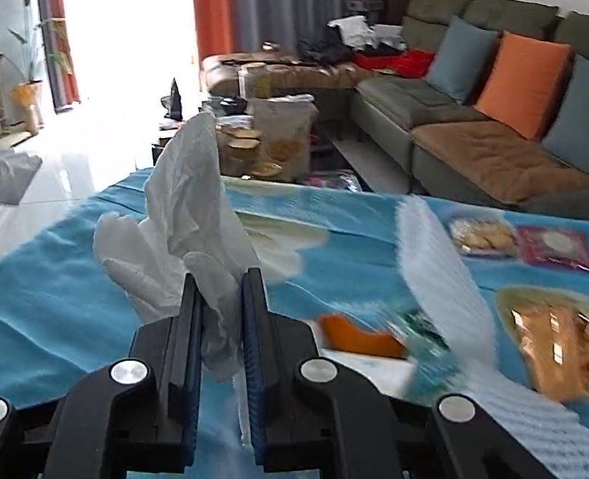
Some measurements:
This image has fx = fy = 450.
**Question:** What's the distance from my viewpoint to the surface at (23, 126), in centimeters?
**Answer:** 296.9 cm

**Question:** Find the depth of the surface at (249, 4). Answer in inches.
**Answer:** 132.8 in

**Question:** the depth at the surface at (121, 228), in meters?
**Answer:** 0.126 m

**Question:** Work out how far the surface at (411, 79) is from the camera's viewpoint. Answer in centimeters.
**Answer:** 233.9 cm

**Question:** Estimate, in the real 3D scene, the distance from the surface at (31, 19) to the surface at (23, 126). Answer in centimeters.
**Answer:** 87.2 cm

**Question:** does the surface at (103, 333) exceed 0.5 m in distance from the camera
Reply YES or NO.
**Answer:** NO

